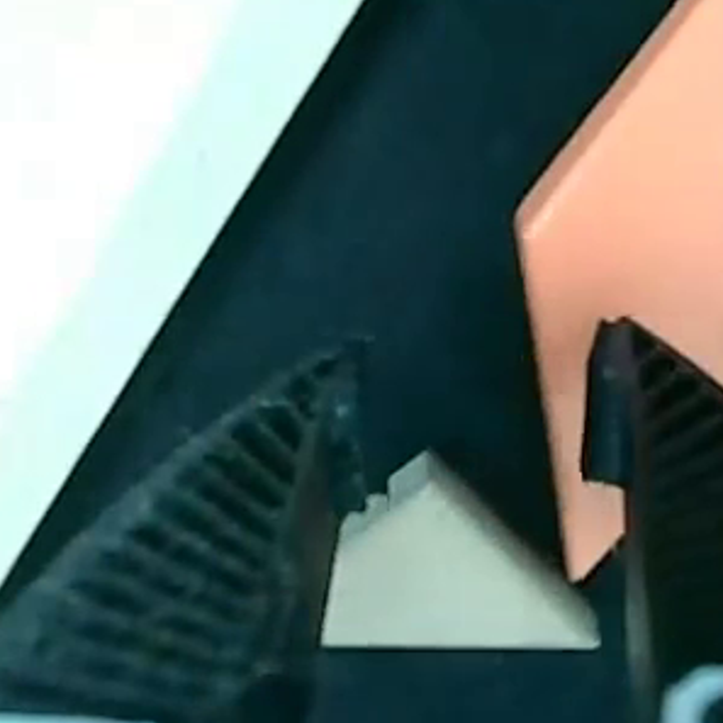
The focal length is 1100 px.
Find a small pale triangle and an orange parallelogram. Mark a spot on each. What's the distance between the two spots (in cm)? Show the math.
Small pale triangle: at (449, 568), depth ≈ 13.5 cm
Orange parallelogram: at (653, 251), depth ≈ 12.7 cm
Difference across the image ≈ 4.6 cm
Depth difference = 13.5 - 12.7 = 0.8 cm
Straight-line distance = sqrt(difference across the image^2 + depth difference^2) = sqrt(4.6^2 + 0.8^2) = 4.7 cm
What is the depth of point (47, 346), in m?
0.131
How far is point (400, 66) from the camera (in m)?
0.123
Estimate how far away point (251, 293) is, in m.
0.131
